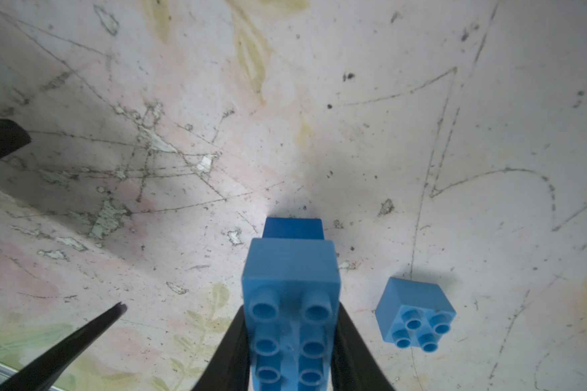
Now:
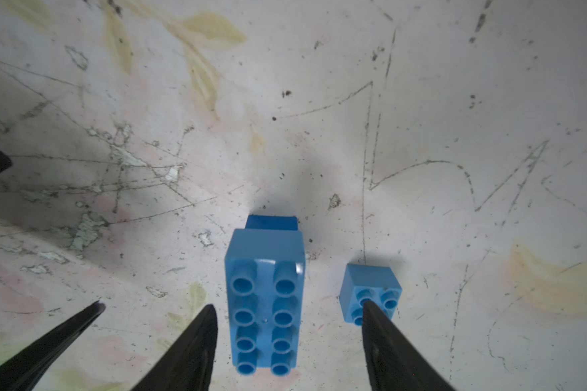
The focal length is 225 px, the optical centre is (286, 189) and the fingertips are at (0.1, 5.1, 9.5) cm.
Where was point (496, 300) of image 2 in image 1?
[554, 331]
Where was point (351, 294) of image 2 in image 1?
[395, 313]
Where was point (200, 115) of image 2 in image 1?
[243, 97]
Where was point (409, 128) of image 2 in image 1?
[492, 128]
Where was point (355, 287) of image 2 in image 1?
[402, 306]
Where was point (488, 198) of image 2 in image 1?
[572, 217]
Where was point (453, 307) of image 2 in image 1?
[502, 333]
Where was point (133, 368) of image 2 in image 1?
[147, 361]
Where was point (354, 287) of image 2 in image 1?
[401, 306]
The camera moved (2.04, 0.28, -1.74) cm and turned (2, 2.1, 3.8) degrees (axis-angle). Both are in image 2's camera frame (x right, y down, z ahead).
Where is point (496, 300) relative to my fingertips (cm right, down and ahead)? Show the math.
Same point in image 1: (554, 331)
Lens distortion: small
Without the rotation = (554, 331) rotated by (-2, -2.1, -3.8) degrees = (549, 318)
Shift in x = 549 − 496 = 53 px
Pixels from centre = 549 − 286 = 263 px
Depth = (focal length × move right − pixels from centre × move ahead) / shift = (225 × 2.04 − 263 × (-1.74)) / 53 = (459 − (-457.62)) / 53 = 916.62 / 53 = 17.3 cm
Right of the camera ≈ 16.2 cm
Down from the camera ≈ 8.0 cm
From the fingertips = (right, down, depth) − fingertips = (16.2, 8.0, 17.3) − (0.1, 5.1, 9.5) = (16.1, 2.9, 7.8) cm
Between the fingers? no
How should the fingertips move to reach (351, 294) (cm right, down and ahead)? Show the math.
Same point in image 1: (395, 313)
Lens distortion: small
Without the rotation = (395, 313) rotated by (-2, -2.1, -3.8) degrees = (395, 314)
Shift in x = 395 − 351 = 44 px
Pixels from centre = 395 − 286 = 109 px
Depth = (focal length × move right − pixels from centre × move ahead) / shift = (225 × 2.04 − 109 × (-1.74)) / 44 = (459 − (-189.66)) / 44 = 648.66 / 44 = 14.7 cm
Right of the camera ≈ 4.2 cm
Down from the camera ≈ 6.5 cm
From the fingertips = (right, down, depth) − fingertips = (4.2, 6.5, 14.7) − (0.1, 5.1, 9.5) = (4.1, 1.4, 5.2) cm
Between the fingers? no
